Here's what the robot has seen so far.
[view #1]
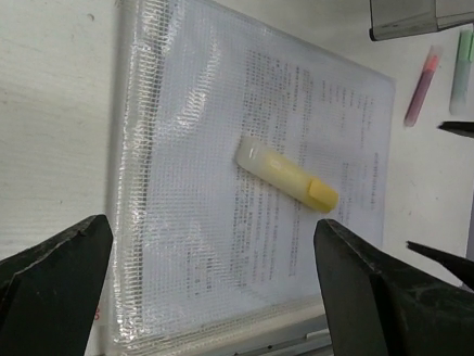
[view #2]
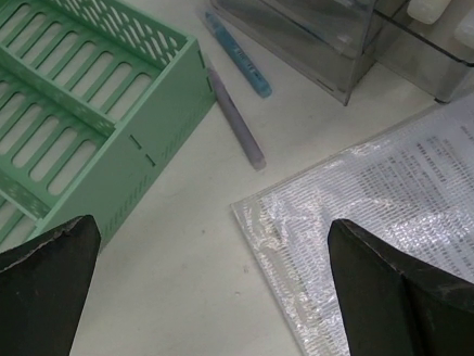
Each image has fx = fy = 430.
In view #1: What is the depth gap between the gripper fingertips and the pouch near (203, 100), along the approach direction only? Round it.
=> 0.14 meters
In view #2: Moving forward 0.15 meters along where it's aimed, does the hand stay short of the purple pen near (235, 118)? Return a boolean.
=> true
